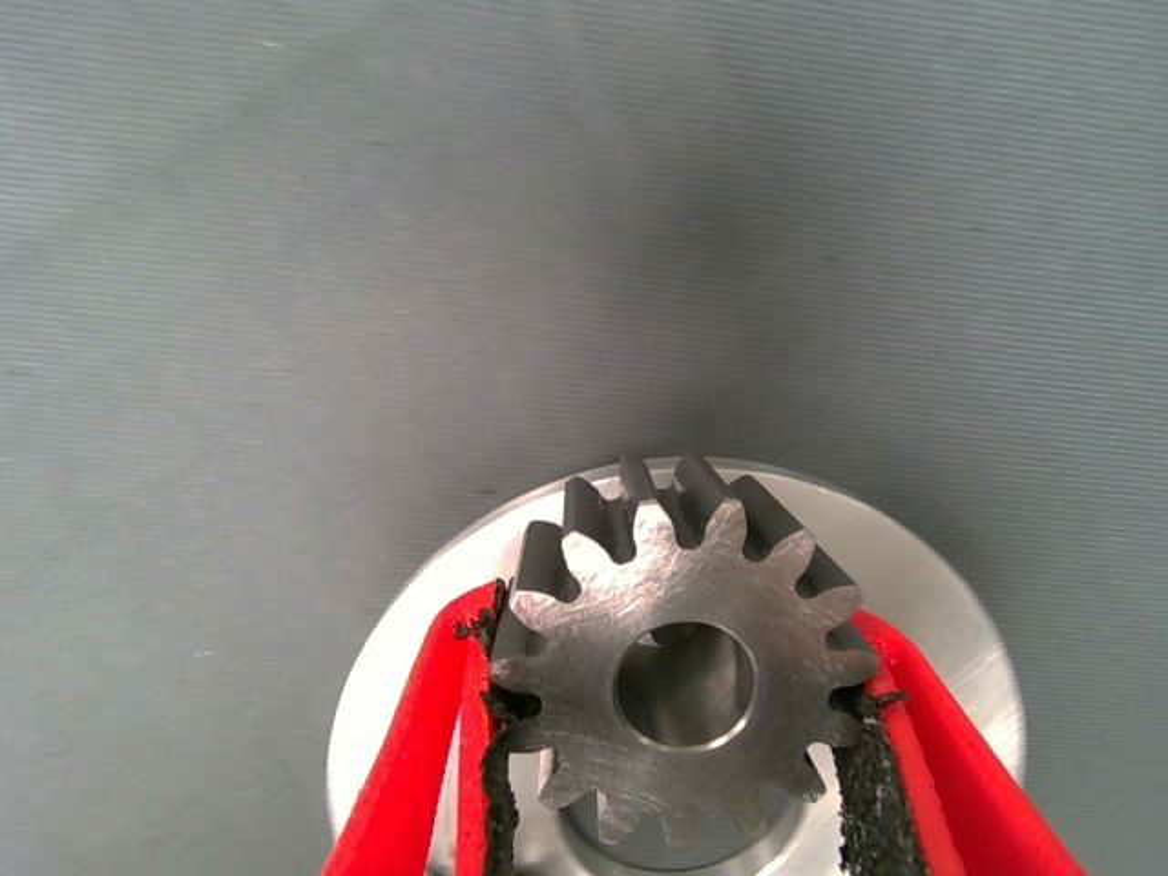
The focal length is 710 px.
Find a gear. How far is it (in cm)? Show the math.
Pixel: (687, 573)
Edges: (508, 610), (829, 697)
Size in pixels = √((829 - 508)² + (697 - 610)²) = 333 px
Actual size ≈ 3.6 cm
Distance from the camera = focal length × actual size / size in pixels = 710 × 3.6 / 333 = 7.7 cm
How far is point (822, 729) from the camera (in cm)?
7.7
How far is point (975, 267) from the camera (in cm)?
12.3
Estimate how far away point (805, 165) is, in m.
0.117
